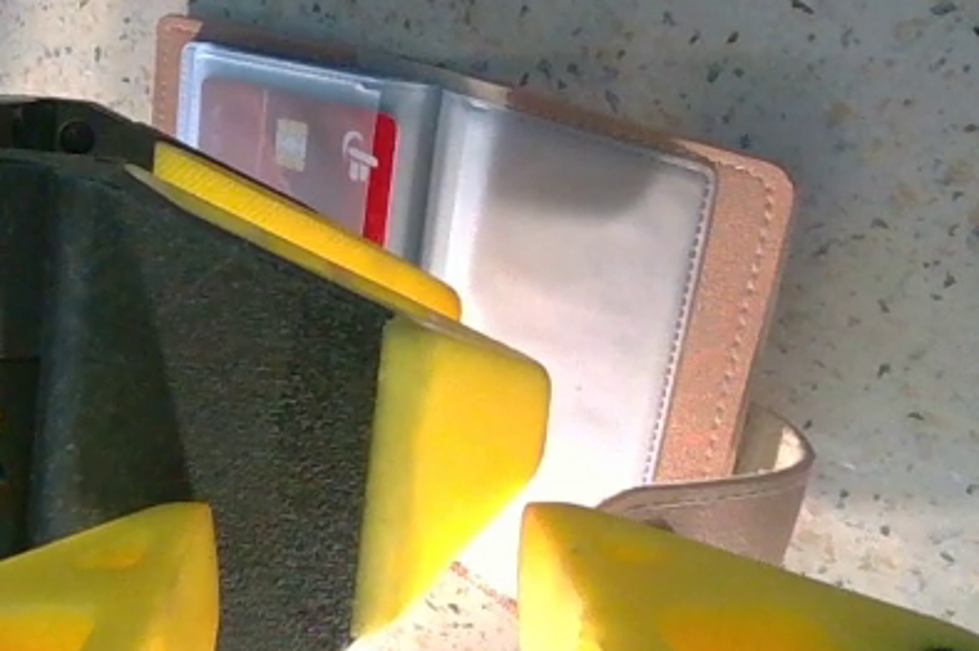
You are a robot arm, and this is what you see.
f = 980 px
Distance between end-effector fingertips and the red credit card? Roughly is fine.
13cm
